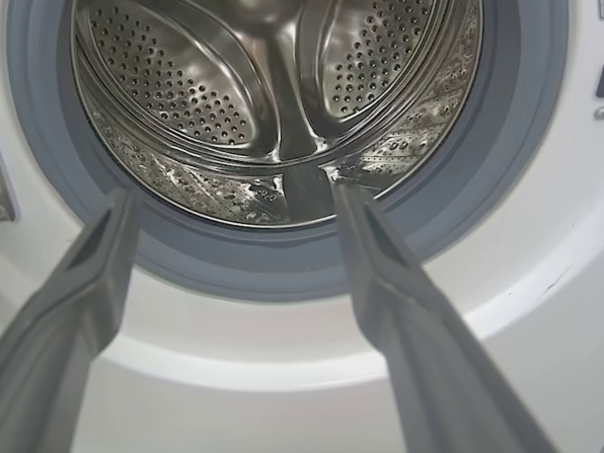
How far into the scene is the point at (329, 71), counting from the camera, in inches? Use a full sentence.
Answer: The point at (329, 71) sits 27in from the camera.
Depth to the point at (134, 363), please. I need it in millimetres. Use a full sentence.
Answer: The point at (134, 363) is at a depth of 412mm.
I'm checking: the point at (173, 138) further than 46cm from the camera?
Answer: yes
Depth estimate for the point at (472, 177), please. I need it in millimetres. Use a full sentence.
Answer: The distance between the lens and the point at (472, 177) is 360mm.
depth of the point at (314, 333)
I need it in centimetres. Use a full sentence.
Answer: The z-distance from the camera to the point at (314, 333) is 43cm.
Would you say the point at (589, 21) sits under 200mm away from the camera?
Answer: no
